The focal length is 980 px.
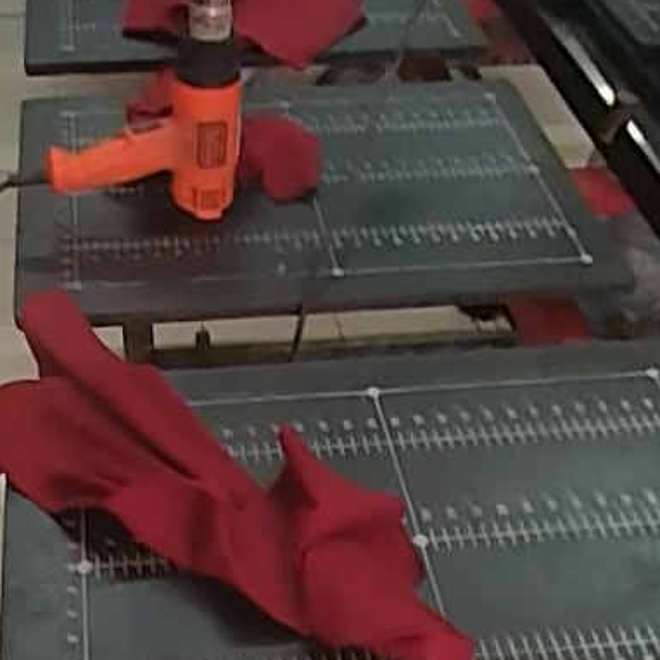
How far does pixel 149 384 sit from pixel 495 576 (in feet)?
1.084

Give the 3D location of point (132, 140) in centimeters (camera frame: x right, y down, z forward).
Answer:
(-20.4, -19.3, 102.1)

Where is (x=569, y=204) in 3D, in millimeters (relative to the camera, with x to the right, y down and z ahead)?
(273, -141, 1202)

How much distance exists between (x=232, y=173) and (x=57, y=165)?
182 mm

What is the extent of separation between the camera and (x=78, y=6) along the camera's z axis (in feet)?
5.125

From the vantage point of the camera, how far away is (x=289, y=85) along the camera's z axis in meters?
1.471

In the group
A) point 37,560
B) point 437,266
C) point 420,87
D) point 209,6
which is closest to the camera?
point 37,560

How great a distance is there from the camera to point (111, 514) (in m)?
0.710

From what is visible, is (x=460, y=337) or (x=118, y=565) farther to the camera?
(x=460, y=337)

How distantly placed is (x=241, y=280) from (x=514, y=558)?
39.4 cm

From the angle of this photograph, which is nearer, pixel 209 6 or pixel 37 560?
pixel 37 560

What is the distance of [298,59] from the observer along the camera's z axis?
1482mm

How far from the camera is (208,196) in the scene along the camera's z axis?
1039mm

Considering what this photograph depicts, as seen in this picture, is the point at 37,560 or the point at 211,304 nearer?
the point at 37,560

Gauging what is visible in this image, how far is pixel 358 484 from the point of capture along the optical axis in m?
0.751

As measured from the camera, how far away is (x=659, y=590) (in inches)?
28.81

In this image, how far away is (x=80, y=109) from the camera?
1214mm

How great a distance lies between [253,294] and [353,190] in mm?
230

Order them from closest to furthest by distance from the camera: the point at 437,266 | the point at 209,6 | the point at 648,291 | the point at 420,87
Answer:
the point at 209,6, the point at 437,266, the point at 420,87, the point at 648,291

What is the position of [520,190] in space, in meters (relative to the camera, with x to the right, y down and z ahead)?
(0.212, -0.153, 1.167)

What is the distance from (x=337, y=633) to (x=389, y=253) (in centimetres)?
48.4

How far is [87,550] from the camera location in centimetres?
70.8

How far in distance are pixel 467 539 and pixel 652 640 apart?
0.144m
